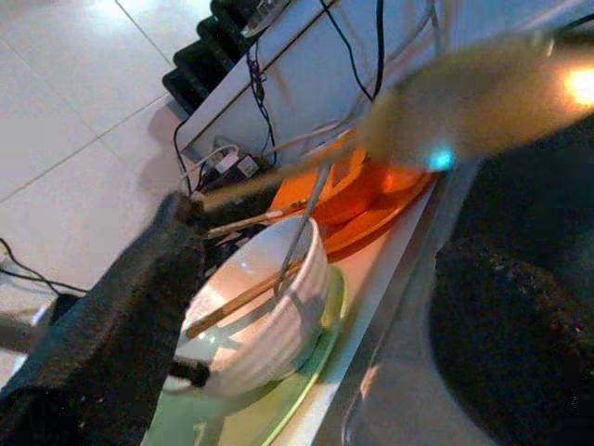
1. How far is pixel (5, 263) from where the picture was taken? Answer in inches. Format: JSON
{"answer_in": 24.8}
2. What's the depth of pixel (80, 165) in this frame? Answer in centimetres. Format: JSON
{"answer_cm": 73.3}
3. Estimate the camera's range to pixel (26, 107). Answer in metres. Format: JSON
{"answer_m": 0.705}
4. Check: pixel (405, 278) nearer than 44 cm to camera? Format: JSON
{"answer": true}
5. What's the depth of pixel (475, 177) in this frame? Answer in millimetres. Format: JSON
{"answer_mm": 321}
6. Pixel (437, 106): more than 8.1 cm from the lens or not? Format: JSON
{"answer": true}
